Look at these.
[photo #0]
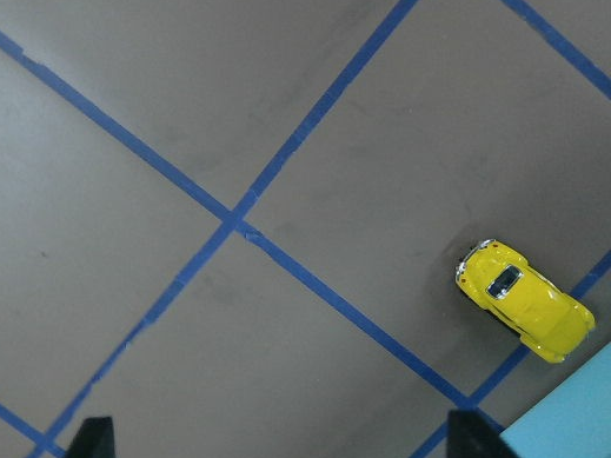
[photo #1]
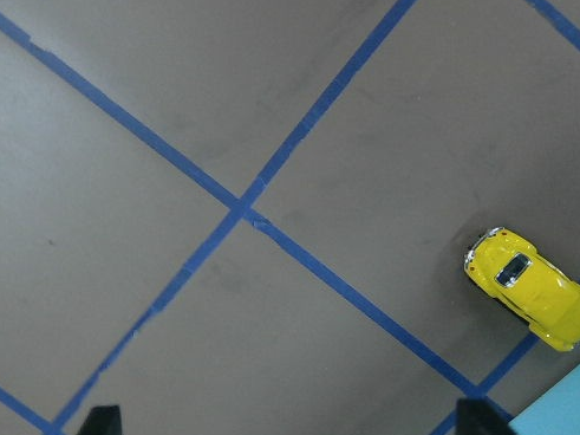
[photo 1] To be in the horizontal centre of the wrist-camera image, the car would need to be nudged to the left.
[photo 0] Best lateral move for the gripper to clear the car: left.
